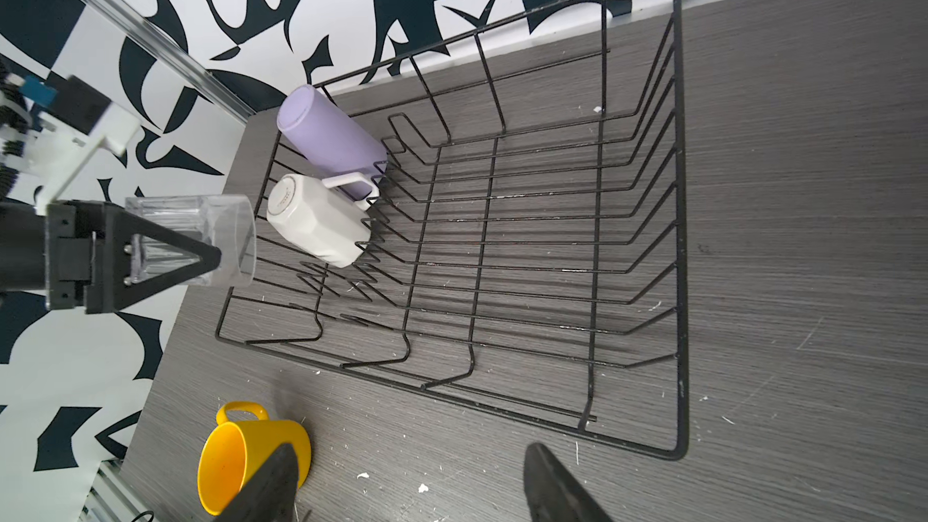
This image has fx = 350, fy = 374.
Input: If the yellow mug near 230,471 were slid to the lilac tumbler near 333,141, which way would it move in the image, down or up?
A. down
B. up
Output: B.
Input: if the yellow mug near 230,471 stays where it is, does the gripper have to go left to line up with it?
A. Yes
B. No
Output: A.
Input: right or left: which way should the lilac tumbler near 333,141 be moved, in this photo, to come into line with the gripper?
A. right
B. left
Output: A.
